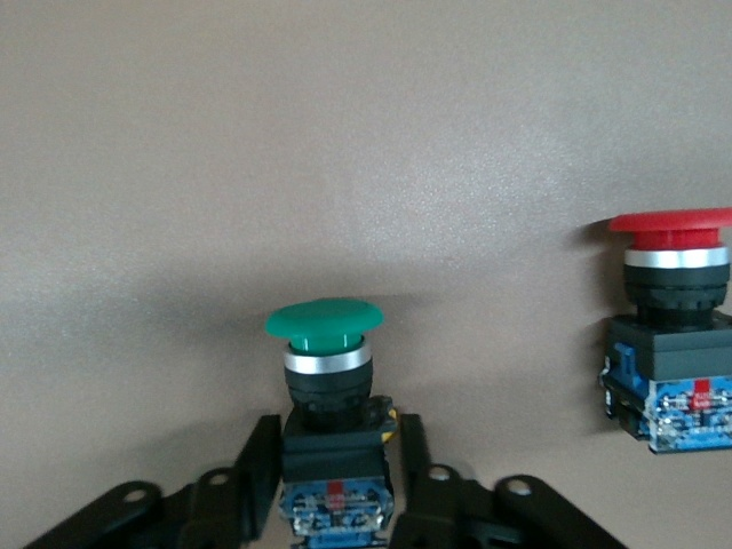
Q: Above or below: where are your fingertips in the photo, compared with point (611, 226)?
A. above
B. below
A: B
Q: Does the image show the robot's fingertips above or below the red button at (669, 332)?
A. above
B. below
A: B
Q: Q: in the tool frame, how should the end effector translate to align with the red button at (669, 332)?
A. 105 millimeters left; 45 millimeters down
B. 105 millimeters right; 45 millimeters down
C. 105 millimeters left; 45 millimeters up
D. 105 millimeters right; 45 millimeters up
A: D
